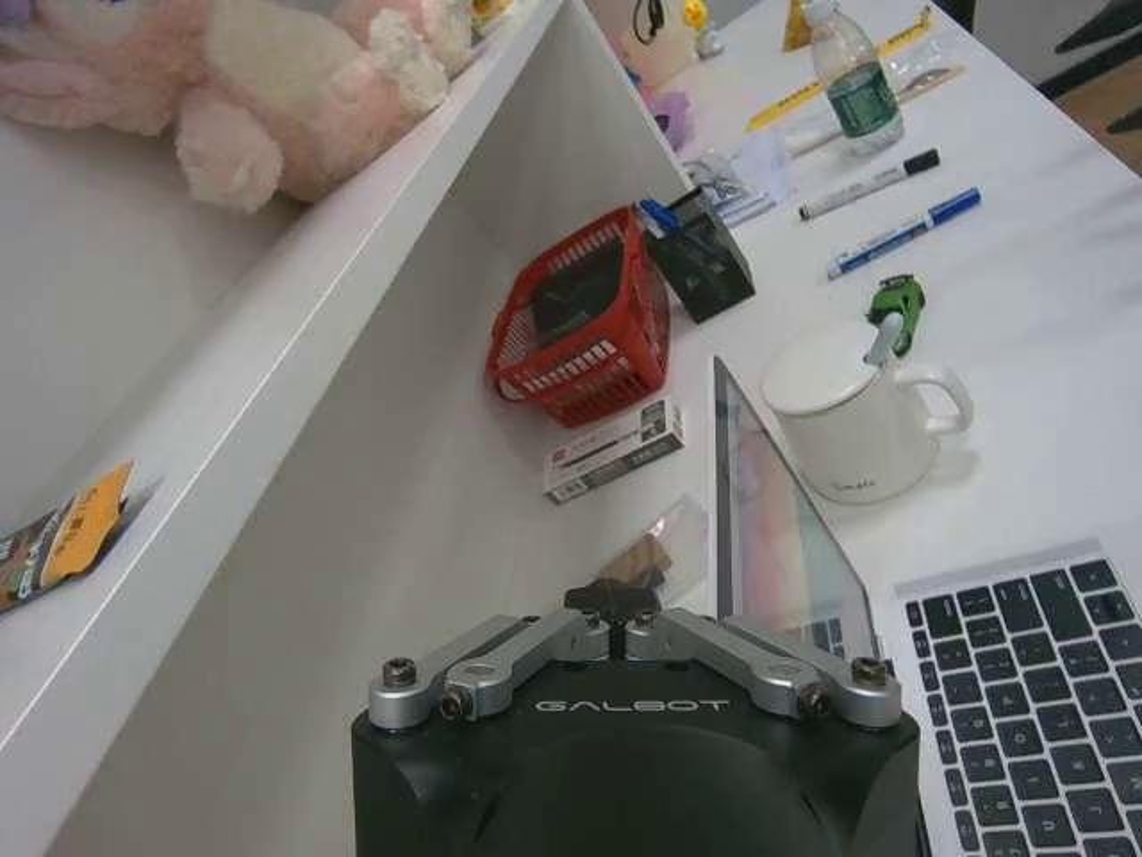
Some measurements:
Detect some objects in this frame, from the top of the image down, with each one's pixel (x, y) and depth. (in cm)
clear plastic packet: [937, 58]; 85.8 cm
plastic water bottle: [846, 63]; 73.3 cm
pink plush toy: [263, 97]; 48.1 cm
clear plastic packet: [755, 179]; 90.5 cm
blue marker: [664, 218]; 75.3 cm
blue marker: [887, 241]; 65.0 cm
black pen holder: [703, 265]; 72.7 cm
green toy car: [903, 295]; 56.7 cm
red plastic basket: [620, 359]; 69.0 cm
white ceramic mug: [857, 431]; 43.6 cm
small white box: [652, 431]; 65.2 cm
clear plastic packet: [670, 557]; 54.1 cm
silver laptop: [1021, 677]; 34.4 cm

